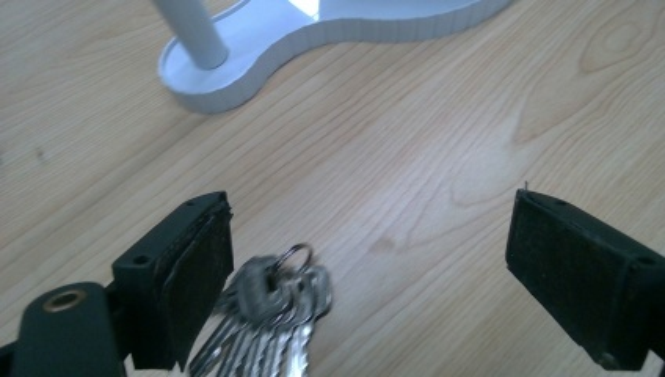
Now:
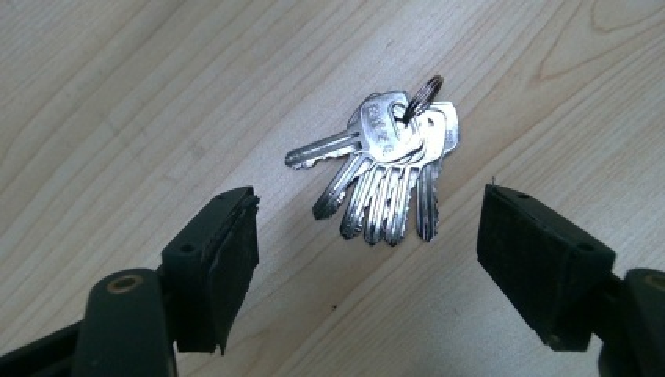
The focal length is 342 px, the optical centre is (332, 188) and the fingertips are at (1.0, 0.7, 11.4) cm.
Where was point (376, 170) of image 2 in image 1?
[248, 330]
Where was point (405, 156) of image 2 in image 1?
[277, 316]
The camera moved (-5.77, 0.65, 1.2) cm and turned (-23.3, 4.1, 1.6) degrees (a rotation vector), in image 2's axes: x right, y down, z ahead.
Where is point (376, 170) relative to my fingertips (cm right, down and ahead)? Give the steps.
Same point in image 1: (248, 330)
Lens distortion: small
Without the rotation = (248, 330) rotated by (23.3, -4.1, -1.6) degrees = (231, 187)
Disparity in x = 231 - 376 = -145 px
Pixels from centre = 231 - 332 = -101 px
Depth = (focal length × move right - pixels from centre × move ahead) / disparity = (342 × (-5.77) - (-101) × 1.2) / (-145) = (-1973.34 - (-121.2)) / (-145) = -1852.14 / (-145) = 12.8 cm
Right of the camera = (x - centre x) × depth / focal length = (376 - 332) × 12.8 / 342 = 1.6 cm
Down from the camera = (y - centre y) × depth / focal length = (170 - 188) × 12.8 / 342 = -0.7 cm
From the fingertips = (right, down, depth) - fingertips = (1.6, -0.7, 12.8) - (1.0, 0.7, 11.4) = (0.6, -1.4, 1.4) cm
Between the fingers? no
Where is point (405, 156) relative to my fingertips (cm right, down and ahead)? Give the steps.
Same point in image 1: (277, 316)
Lens distortion: small
Without the rotation = (277, 316) rotated by (23.3, -4.1, -1.6) degrees = (257, 174)
Disparity in x = 257 - 405 = -148 px
Pixels from centre = 257 - 332 = -75 px
Depth = (focal length × move right - pixels from centre × move ahead) / disparity = (342 × (-5.77) - (-75) × 1.2) / (-148) = (-1973.34 - (-90)) / (-148) = -1883.34 / (-148) = 12.7 cm
Right of the camera = (x - centre x) × depth / focal length = (405 - 332) × 12.7 / 342 = 2.7 cm
Down from the camera = (y - centre y) × depth / focal length = (156 - 188) × 12.7 / 342 = -1.2 cm
From the fingertips = (right, down, depth) - fingertips = (2.7, -1.2, 12.7) - (1.0, 0.7, 11.4) = (1.7, -1.9, 1.3) cm
Between the fingers? no
